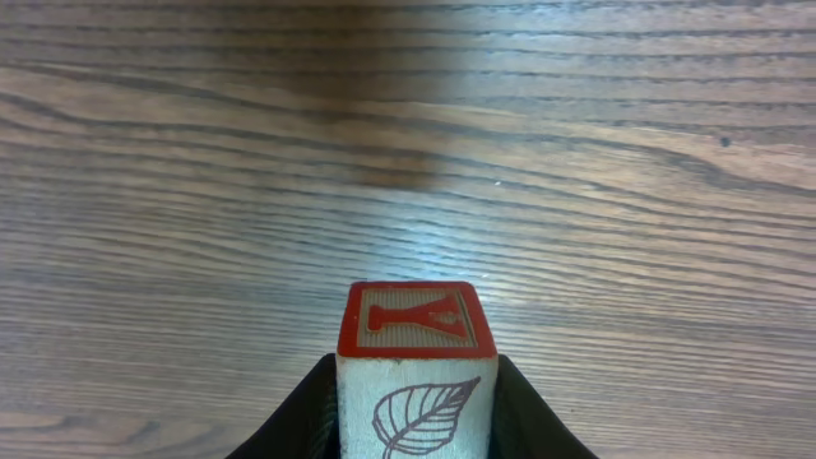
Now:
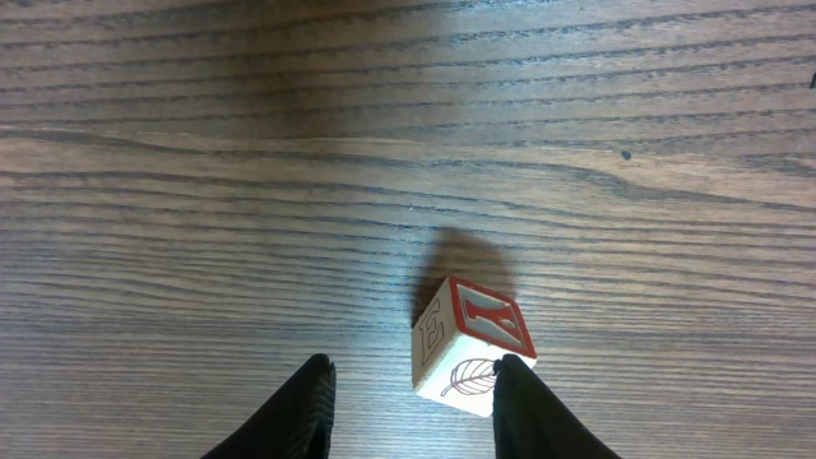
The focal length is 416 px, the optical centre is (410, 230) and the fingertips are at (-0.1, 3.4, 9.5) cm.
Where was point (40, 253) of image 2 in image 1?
[102, 206]
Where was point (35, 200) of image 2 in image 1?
[104, 151]
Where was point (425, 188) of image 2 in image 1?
[515, 162]
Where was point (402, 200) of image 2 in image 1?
[490, 174]
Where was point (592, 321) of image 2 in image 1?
[654, 308]
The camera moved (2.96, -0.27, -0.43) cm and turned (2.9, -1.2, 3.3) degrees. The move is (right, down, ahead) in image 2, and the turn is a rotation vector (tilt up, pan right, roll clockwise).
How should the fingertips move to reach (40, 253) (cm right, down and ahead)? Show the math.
In image 1: (102, 206)
Lens distortion: small
Without the rotation = (102, 206) rotated by (-2.9, 1.2, -3.3) degrees = (115, 245)
Shift in x = 115 − 40 = 75 px
Pixels from centre = 115 − 410 = -295 px
Depth = (focal length × move right − pixels from centre × move ahead) ÷ shift = (416 × 2.96 − (-295) × (-0.43)) ÷ 75 = (1231.36 − 126.85) ÷ 75 = 1104.51 ÷ 75 = 14.7 cm
Right of the camera ≈ -13.3 cm
Down from the camera ≈ 0.8 cm
From the fingertips = (right, down, depth) − fingertips = (-13.3, 0.8, 14.7) − (-0.1, 3.4, 9.5) = (-13.2, -2.6, 5.2) cm
Between the fingers? no
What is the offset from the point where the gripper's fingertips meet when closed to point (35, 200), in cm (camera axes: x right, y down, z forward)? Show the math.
In image 1: (104, 151)
Lens distortion: small
Without the rotation = (104, 151) rotated by (-2.9, 1.2, -3.3) degrees = (116, 191)
Shift in x = 116 − 35 = 81 px
Pixels from centre = 116 − 410 = -294 px
Depth = (focal length × move right − pixels from centre × move ahead) ÷ shift = (416 × 2.96 − (-294) × (-0.43)) ÷ 81 = (1231.36 − 126.42) ÷ 81 = 1104.94 ÷ 81 = 13.6 cm
Right of the camera ≈ -12.5 cm
Down from the camera ≈ -1.0 cm
From the fingertips = (right, down, depth) − fingertips = (-12.5, -1.0, 13.6) − (-0.1, 3.4, 9.5) = (-12.4, -4.4, 4.1) cm
Between the fingers? no
